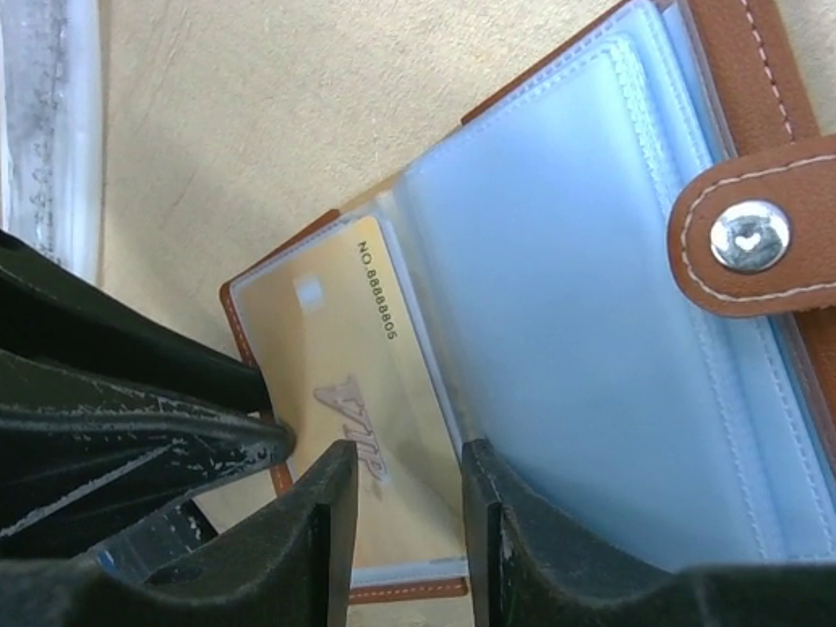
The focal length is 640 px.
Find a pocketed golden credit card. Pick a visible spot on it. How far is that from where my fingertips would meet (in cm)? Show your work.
Where the fingertips would meet: at (409, 453), depth ≈ 15.0 cm
Pocketed golden credit card: at (323, 311), depth ≈ 16.7 cm
Forward = object depth - fingertip depth = 16.7 - 15.0 = 1.7 cm
Right of the fingertips ≈ -2.3 cm
Down from the fingertips ≈ -3.5 cm
Straight-line distance = √(forward² + right² + down²) = √(1.7² + (-2.3)² + (-3.5)²) = 4.5 cm
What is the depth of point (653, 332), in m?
0.110
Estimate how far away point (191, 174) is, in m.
0.204
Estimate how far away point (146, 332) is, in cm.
15.8
